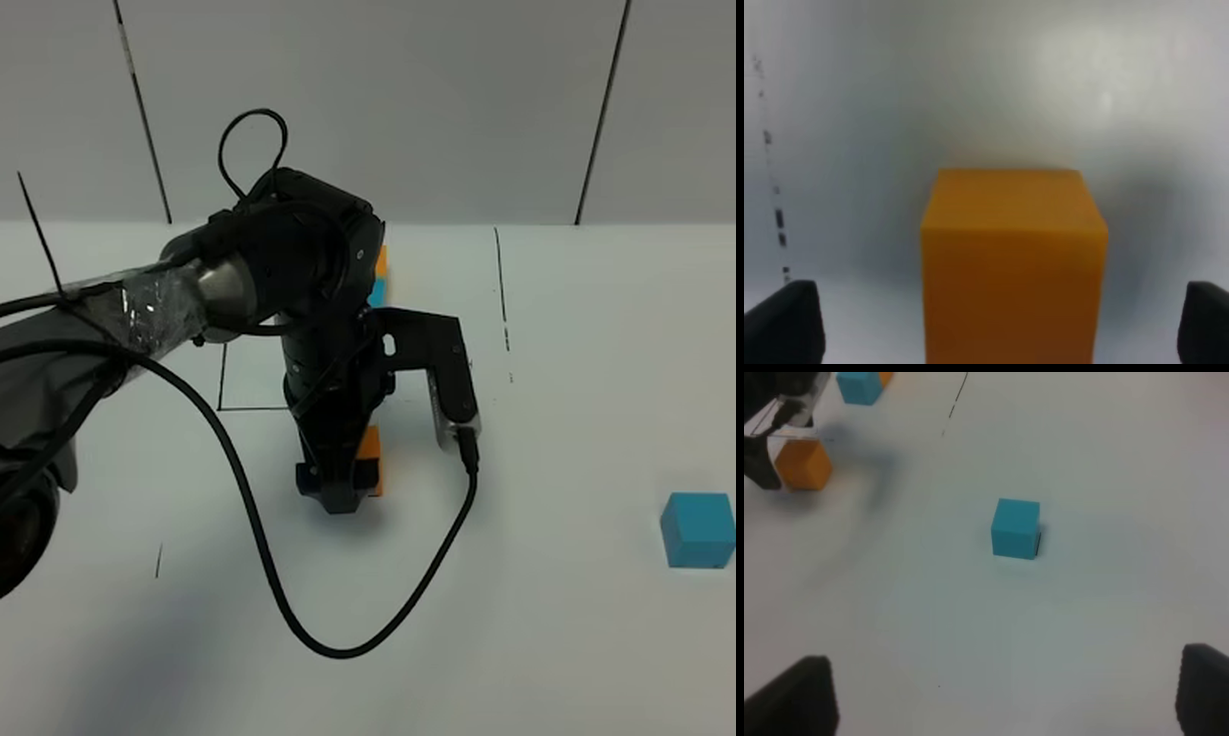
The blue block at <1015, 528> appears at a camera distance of 343 mm.
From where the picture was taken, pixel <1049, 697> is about 286 mm away.
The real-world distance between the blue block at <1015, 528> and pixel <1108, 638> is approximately 121 mm.
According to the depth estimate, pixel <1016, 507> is 360 mm from the camera.
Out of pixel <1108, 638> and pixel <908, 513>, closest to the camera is pixel <1108, 638>.
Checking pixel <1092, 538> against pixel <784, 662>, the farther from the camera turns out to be pixel <1092, 538>.
